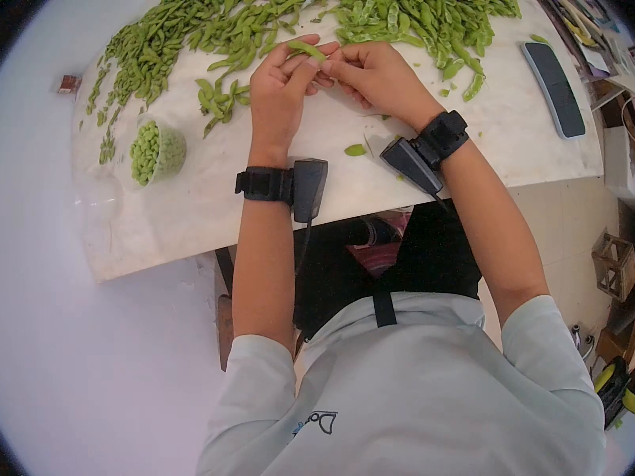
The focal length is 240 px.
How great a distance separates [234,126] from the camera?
0.300 m

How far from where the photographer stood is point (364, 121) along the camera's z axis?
262 millimetres

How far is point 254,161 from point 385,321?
0.987ft

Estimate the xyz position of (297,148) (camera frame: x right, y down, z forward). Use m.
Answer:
(-0.025, -0.109, 0.284)

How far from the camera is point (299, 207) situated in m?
0.269

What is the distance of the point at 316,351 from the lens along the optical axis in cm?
40.7

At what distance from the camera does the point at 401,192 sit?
0.268 metres

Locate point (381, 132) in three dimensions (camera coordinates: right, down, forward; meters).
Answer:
(0.073, -0.124, 0.261)

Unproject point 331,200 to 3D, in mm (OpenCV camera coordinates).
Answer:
(17, -45, 286)

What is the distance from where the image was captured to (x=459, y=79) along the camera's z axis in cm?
21.9

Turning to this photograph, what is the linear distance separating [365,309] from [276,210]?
0.800 feet

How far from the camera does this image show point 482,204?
0.666 feet

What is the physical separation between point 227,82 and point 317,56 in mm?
156

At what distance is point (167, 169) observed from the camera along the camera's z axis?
0.296 m

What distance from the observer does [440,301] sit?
35.8 centimetres

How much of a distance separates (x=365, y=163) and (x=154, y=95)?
388mm
